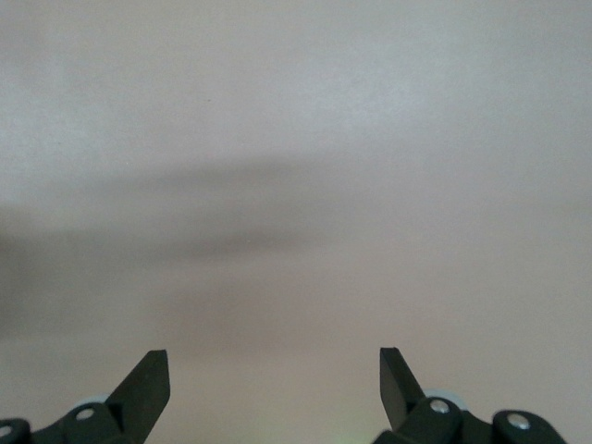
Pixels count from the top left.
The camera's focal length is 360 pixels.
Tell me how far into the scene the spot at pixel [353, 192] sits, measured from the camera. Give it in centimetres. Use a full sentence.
The spot at pixel [353, 192] sits 54.0 cm from the camera.

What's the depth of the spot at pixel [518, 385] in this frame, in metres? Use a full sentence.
The distance between the lens and the spot at pixel [518, 385] is 0.615 m.

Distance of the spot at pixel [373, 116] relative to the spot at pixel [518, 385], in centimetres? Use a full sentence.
As the crow flies, the spot at pixel [518, 385] to the spot at pixel [373, 116] is 52.5 cm.

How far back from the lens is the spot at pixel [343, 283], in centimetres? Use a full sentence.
The spot at pixel [343, 283] is at a depth of 58.0 cm.

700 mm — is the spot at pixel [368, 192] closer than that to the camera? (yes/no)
Yes.

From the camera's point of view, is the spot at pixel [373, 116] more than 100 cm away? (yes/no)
No.

